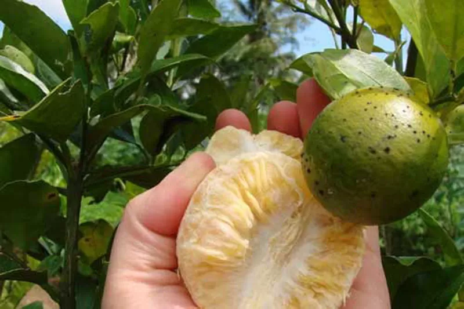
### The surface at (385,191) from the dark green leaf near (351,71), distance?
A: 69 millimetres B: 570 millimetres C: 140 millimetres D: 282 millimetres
A

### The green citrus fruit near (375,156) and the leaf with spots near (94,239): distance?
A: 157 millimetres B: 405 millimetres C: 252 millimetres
C

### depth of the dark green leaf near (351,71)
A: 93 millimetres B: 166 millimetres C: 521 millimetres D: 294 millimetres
C

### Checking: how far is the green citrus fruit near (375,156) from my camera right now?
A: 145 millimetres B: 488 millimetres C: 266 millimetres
B

